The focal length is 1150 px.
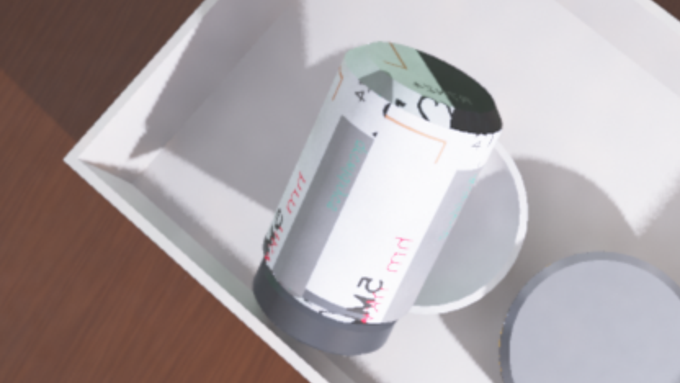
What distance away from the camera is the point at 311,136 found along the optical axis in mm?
436

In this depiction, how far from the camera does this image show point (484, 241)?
51.1 cm

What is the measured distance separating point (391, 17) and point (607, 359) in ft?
0.606

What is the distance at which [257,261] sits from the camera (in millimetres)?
528

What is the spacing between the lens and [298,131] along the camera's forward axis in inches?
21.03

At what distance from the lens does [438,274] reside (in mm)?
512

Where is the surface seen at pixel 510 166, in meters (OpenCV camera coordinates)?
(0.074, -0.011, 0.496)

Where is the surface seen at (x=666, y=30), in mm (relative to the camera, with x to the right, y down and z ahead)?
(130, -64, 452)

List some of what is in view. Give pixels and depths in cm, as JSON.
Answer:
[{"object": "jar", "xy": [373, 197], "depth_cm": 41.5}, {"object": "can", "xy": [603, 355], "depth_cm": 46.9}]

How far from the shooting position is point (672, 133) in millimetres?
512

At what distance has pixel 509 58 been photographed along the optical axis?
1.726 feet

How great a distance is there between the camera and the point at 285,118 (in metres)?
0.536
